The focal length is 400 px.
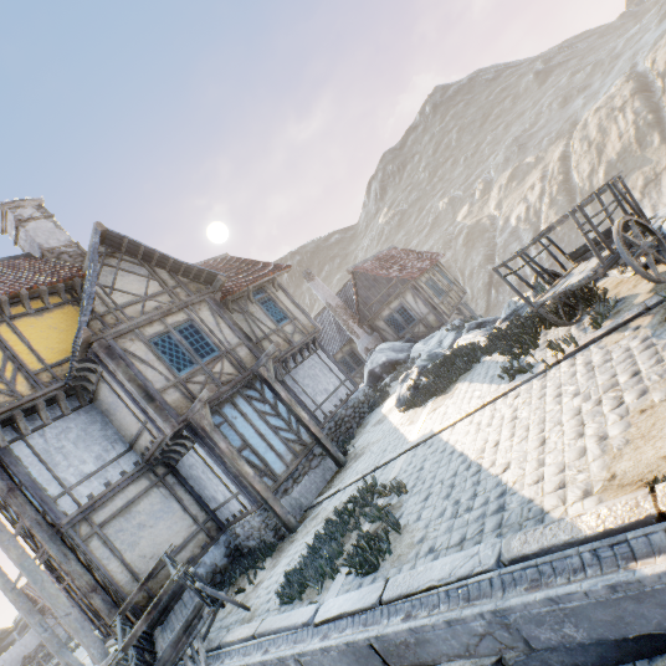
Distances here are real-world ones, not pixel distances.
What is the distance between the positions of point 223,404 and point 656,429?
32.5 ft

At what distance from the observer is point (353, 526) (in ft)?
23.3

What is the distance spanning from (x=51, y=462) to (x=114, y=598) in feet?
12.1

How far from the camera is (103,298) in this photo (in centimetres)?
1091

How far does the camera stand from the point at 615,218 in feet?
124

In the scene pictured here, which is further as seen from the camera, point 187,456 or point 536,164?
point 536,164

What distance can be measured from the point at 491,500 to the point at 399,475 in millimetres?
3187

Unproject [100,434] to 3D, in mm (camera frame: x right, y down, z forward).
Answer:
(-6560, 2864, 11043)

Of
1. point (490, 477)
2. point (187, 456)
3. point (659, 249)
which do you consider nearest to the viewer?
point (490, 477)

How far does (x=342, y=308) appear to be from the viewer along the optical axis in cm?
2489

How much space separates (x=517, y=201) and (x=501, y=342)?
2105 inches

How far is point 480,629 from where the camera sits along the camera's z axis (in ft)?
11.2

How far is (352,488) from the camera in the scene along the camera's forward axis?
938 cm

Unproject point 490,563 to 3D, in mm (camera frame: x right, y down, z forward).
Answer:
(1478, 2175, 3696)

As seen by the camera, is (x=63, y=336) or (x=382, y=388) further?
(x=382, y=388)

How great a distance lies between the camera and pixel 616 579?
2.72 m

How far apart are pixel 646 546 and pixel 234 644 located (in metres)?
6.69

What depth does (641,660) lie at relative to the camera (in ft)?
9.38

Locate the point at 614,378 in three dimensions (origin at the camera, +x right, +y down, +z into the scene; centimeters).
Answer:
(354, 58, 503)

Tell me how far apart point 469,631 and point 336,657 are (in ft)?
6.52

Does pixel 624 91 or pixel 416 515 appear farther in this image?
pixel 624 91

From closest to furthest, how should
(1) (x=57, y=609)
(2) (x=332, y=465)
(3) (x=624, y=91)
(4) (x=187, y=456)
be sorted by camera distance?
(1) (x=57, y=609)
(4) (x=187, y=456)
(2) (x=332, y=465)
(3) (x=624, y=91)

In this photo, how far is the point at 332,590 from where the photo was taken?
581 centimetres
